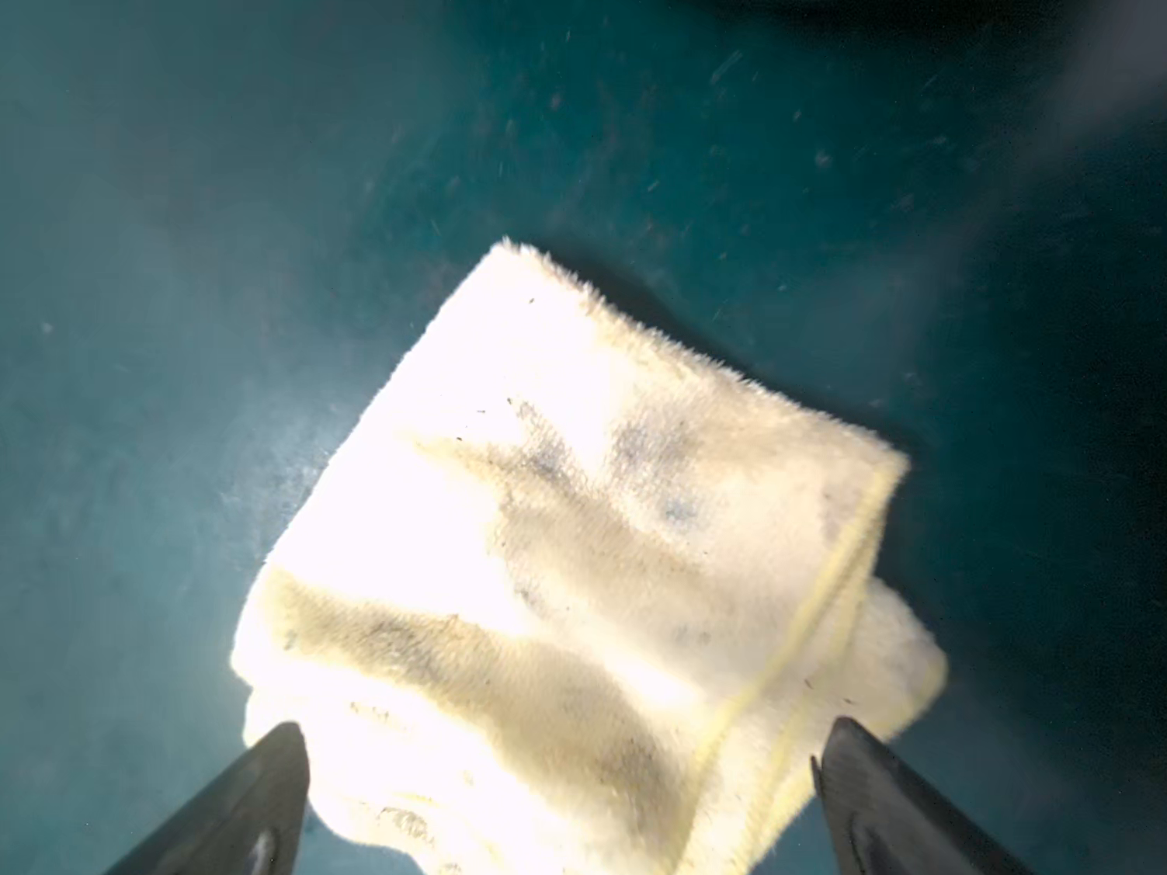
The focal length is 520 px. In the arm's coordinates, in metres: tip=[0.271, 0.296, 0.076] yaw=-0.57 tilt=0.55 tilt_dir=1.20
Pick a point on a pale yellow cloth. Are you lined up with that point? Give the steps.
Pale yellow cloth: at (569, 564)
Where the gripper would land: (575, 668)
Offset right in the image ≈ -0.001 m
Offset up in the image ≈ 0.026 m
Image right, in the arm's axes = (cos(yaw), sin(yaw)) = (cos(-0.57), sin(-0.57)) = (0.842, -0.540)
Image up, in the arm's axes = (-sin(yaw), cos(yaw)) = (0.540, 0.842)
Move = offset right · image right + offset up · image up = -0.001 · (0.842, -0.540) + 0.026 · (0.540, 0.842) = (0.013, 0.022) m
Target = tip + move = (0.271, 0.296) + (0.013, 0.022) = (0.284, 0.318) m
Length of the move = √(0.013² + 0.022²) = 0.026 m
Lined up (within 0.02 m)? 0.026 ≥ 0.02, so no
